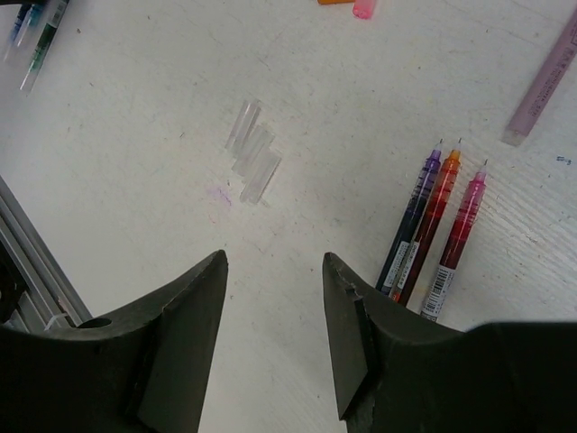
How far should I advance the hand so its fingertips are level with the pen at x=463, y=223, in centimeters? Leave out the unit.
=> 4.5
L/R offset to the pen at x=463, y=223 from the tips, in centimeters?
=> 10.6 right
